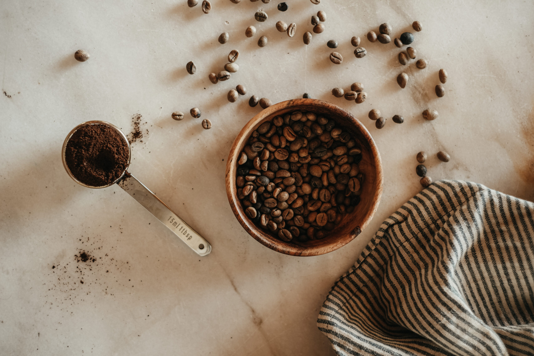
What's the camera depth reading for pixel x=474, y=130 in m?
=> About 0.264 m
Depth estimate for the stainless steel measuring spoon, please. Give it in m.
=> About 0.240 m
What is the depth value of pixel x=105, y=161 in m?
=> About 0.229 m
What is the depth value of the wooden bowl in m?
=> About 0.242 m
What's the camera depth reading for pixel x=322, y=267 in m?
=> About 0.258 m
